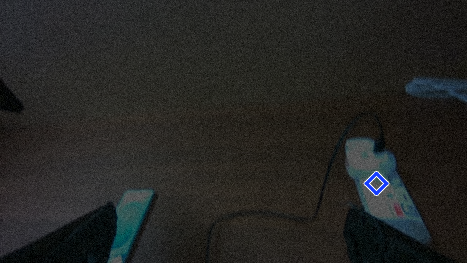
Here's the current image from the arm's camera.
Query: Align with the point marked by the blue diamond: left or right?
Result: right
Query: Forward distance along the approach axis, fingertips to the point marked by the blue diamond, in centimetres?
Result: 23.5 centimetres
